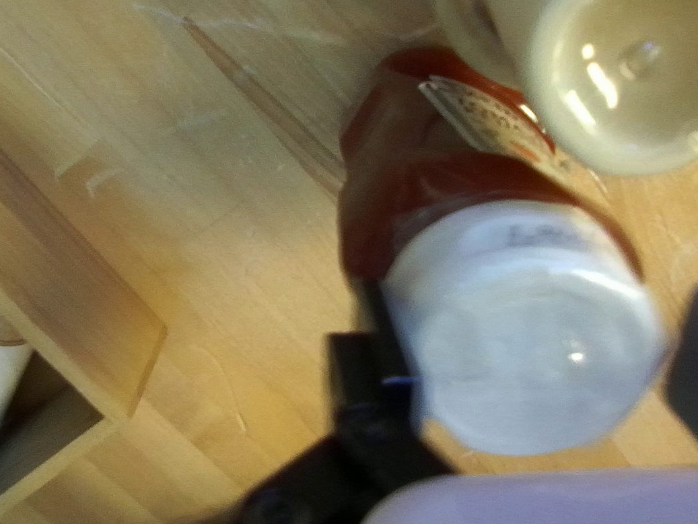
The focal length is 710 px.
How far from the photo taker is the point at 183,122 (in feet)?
0.907

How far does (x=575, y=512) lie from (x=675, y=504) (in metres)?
0.011

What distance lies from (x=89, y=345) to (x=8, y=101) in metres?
0.104

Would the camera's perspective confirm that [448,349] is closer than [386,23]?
Yes

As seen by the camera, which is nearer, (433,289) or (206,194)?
(433,289)

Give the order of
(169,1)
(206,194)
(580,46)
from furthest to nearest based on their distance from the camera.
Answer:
(206,194) → (169,1) → (580,46)

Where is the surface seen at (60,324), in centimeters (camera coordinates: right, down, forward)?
(-11.1, 2.4, 25.9)

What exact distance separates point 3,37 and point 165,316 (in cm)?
13.7

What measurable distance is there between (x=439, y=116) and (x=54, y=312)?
162mm

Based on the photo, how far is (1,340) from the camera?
266 millimetres

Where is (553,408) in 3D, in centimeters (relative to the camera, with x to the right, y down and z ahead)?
(4.1, 3.0, 15.2)

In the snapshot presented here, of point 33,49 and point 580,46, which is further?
point 33,49

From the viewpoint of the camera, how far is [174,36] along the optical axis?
26.1 centimetres

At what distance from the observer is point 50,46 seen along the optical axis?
0.858ft

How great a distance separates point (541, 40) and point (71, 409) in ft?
0.823

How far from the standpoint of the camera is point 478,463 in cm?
36.1

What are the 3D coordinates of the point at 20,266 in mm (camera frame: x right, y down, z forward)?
(-125, 2, 256)

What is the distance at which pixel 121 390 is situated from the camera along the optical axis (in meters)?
0.270

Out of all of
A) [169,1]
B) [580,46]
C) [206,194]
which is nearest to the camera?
[580,46]

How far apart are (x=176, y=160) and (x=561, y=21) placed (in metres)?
0.189

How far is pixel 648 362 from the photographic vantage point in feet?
0.484

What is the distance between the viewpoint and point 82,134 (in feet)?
0.913

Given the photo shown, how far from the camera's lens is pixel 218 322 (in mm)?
322
